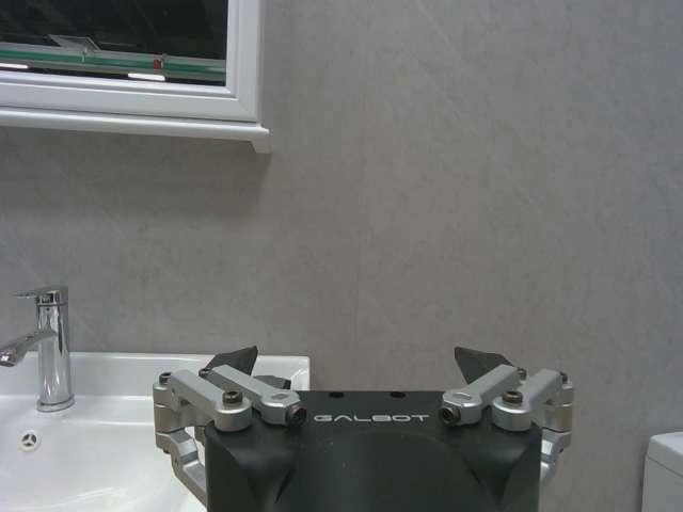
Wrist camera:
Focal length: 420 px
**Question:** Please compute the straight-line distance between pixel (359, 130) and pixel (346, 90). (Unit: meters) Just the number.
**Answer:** 0.076

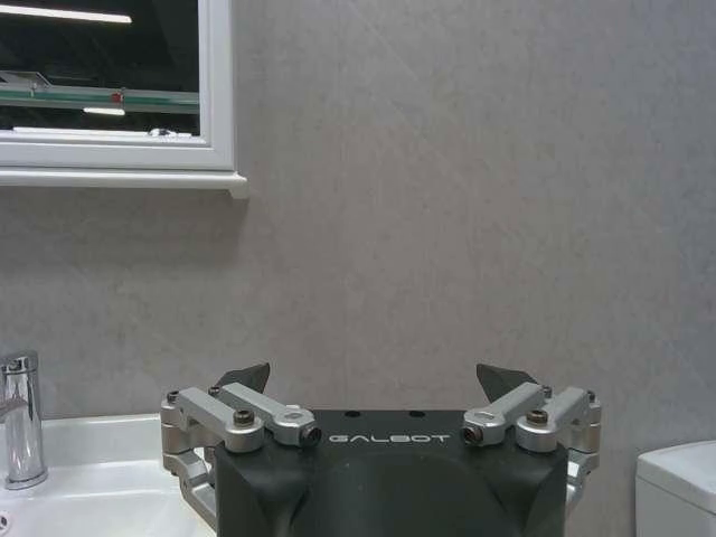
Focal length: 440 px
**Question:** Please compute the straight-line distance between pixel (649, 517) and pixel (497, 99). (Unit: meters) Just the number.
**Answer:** 0.871

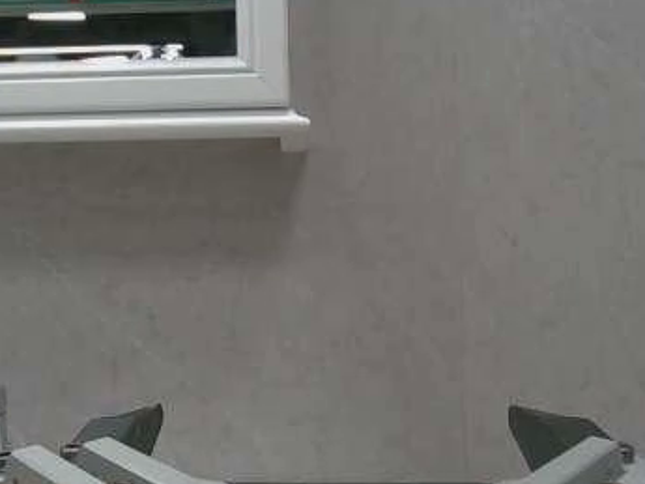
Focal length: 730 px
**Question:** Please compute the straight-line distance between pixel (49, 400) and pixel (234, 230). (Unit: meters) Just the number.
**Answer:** 0.274

